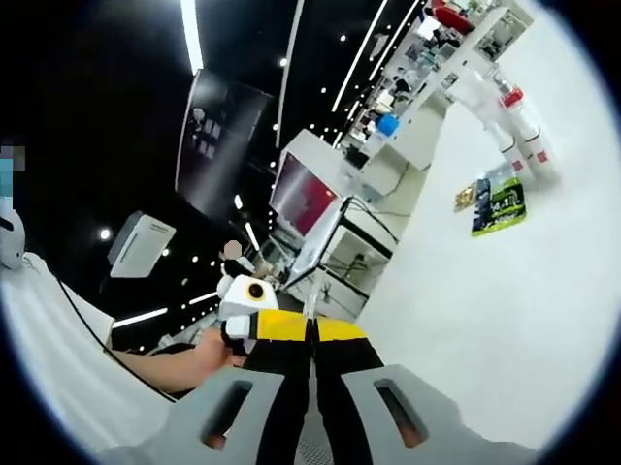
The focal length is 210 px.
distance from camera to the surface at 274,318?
15.7cm
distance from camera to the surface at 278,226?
556.9cm
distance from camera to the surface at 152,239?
209.0cm
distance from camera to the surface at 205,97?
53.7cm
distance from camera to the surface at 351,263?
244.5cm
